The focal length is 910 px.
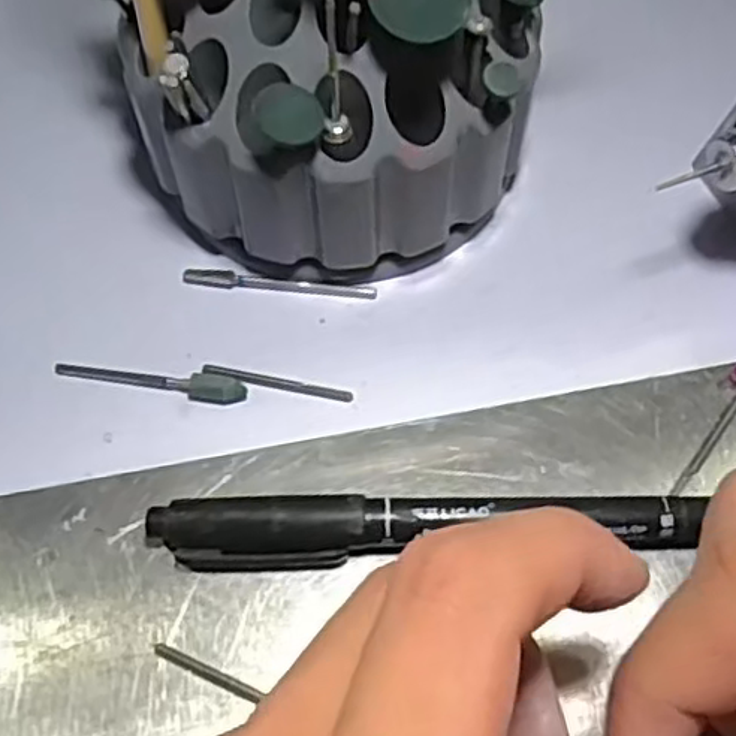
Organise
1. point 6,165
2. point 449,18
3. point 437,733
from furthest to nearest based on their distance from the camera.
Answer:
point 6,165
point 449,18
point 437,733

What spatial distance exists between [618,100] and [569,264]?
0.09 m

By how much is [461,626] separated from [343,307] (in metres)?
0.12

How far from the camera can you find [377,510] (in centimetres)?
19.4

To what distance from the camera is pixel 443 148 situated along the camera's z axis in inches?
7.95

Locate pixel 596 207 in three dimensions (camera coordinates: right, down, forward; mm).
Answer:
(64, -45, 252)

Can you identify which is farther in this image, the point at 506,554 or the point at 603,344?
the point at 603,344

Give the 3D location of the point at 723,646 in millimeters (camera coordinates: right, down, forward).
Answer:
(51, 40, 128)

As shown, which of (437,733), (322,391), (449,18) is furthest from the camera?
(322,391)

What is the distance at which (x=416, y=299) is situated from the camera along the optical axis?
236mm

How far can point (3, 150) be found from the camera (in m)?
0.30

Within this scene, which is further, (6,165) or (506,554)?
(6,165)

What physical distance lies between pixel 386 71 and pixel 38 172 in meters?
0.15

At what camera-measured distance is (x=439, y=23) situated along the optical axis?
0.18 metres

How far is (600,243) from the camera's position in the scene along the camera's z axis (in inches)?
9.63

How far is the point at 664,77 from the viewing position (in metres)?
0.31

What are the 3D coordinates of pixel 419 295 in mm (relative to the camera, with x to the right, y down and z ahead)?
(14, -19, 237)

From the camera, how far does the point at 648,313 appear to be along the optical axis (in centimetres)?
23.2

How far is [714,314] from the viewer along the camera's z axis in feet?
0.76

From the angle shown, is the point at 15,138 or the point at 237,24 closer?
the point at 237,24

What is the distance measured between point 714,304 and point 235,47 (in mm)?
135

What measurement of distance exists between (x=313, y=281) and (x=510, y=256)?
5.4cm

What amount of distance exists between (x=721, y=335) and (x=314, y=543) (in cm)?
11.6
